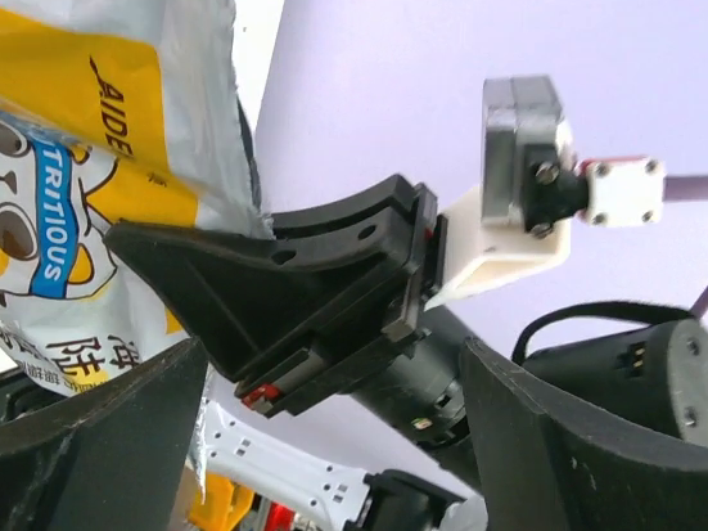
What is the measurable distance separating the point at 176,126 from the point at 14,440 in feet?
0.356

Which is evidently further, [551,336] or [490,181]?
[551,336]

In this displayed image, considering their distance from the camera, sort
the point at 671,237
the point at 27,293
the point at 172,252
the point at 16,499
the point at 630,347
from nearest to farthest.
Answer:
the point at 16,499, the point at 630,347, the point at 172,252, the point at 27,293, the point at 671,237

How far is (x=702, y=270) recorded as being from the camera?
617mm

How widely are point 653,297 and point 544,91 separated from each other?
0.589 meters

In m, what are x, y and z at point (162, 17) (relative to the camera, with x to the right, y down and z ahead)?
(-0.052, -0.068, 0.139)

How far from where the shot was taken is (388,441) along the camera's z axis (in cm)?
79.2

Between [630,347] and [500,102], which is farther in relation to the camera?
[630,347]

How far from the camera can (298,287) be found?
7.27 inches

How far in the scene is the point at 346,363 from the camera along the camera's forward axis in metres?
0.181

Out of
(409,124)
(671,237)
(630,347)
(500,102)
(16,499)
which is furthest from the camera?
(409,124)

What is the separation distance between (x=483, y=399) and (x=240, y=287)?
10.5 centimetres

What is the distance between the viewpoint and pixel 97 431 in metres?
0.086

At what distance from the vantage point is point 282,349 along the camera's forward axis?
193mm

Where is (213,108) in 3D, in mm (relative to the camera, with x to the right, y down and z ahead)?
(-41, -46, 150)

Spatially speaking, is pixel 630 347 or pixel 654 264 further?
pixel 654 264

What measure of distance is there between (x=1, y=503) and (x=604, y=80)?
28.61 inches

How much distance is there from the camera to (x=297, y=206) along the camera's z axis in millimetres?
794

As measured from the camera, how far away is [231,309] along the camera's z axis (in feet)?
0.656

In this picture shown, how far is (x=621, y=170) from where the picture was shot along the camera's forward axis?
0.488ft

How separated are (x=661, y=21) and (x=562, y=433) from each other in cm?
70.0

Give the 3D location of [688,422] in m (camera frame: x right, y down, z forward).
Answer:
(0.105, 0.049, 0.155)

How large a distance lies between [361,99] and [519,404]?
2.265 feet
